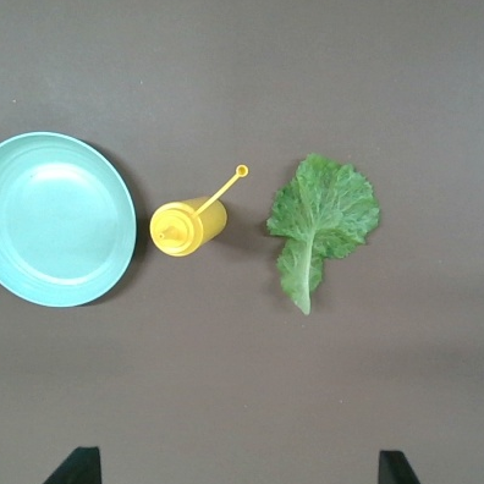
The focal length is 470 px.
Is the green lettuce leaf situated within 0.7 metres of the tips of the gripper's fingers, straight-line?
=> Yes
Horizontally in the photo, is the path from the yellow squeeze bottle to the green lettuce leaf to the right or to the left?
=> right
